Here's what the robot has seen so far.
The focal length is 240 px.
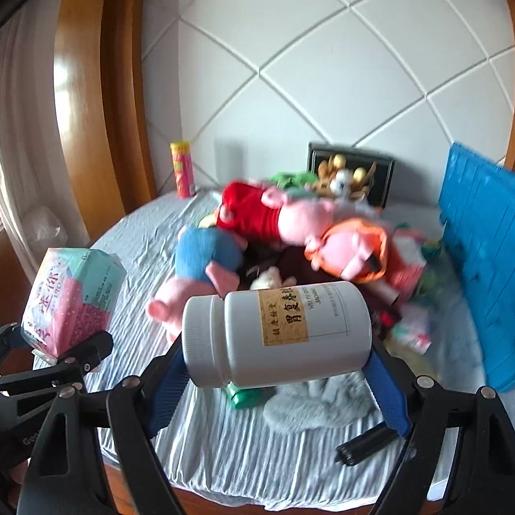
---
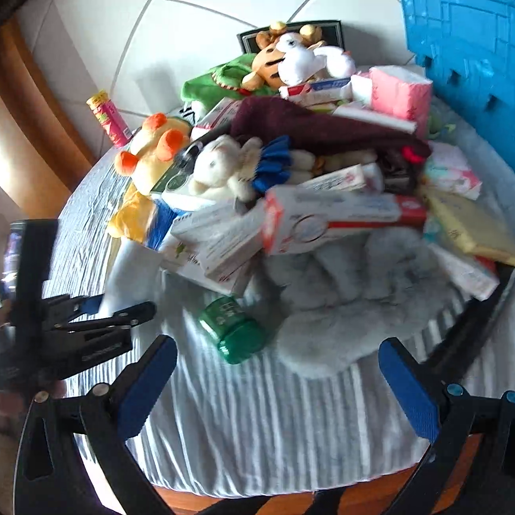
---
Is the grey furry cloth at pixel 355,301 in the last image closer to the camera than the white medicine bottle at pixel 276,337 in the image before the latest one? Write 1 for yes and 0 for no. 0
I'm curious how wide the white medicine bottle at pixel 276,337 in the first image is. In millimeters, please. ~37 mm
